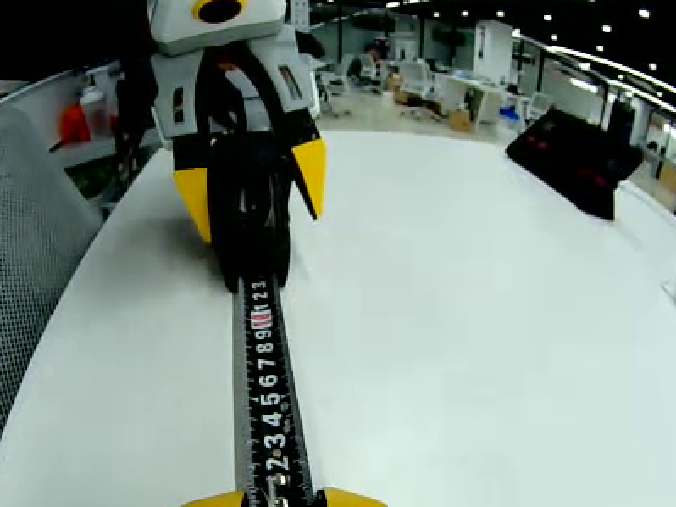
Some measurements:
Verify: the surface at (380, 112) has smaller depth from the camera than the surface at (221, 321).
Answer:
no
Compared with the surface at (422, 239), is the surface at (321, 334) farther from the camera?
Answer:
no
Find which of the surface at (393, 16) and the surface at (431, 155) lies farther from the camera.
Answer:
the surface at (393, 16)
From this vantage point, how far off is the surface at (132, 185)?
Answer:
14.5 inches
